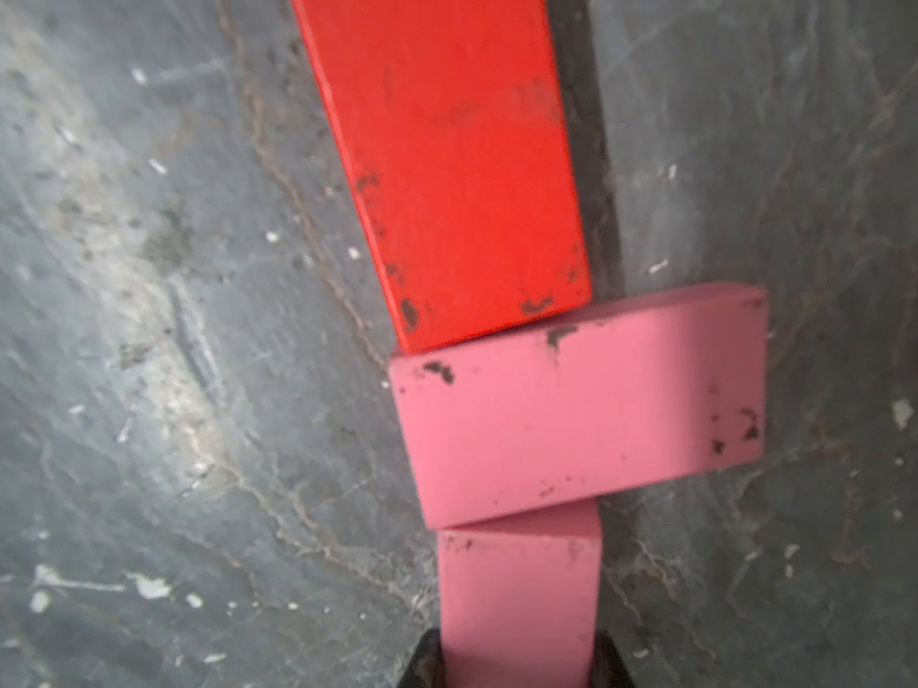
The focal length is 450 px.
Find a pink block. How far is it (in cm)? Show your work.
Pixel: (518, 567)
Edge pixels: (442, 647), (592, 647)
Span in pixels = 592 - 442 = 150 px
True span ≈ 2.8 cm
Depth = focal length * true span / span in pixels = 450 * 2.8 / 150 = 8.4 cm
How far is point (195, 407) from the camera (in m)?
0.08
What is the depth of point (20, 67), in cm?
6.3
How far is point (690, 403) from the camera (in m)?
0.07
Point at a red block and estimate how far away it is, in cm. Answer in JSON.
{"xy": [434, 75], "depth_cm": 5.9}
